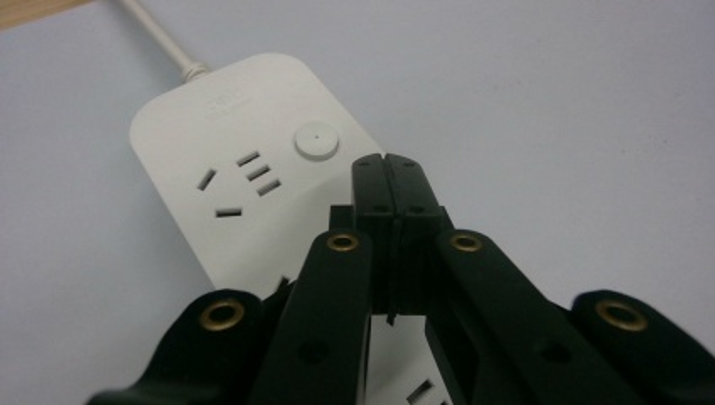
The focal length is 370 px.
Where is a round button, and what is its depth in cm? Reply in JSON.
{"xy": [316, 135], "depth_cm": 12.4}
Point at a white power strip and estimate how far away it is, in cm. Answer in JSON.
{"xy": [248, 142], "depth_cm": 12.2}
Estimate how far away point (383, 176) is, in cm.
9.8
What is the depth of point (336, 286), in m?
0.065
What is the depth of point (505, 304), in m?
0.060
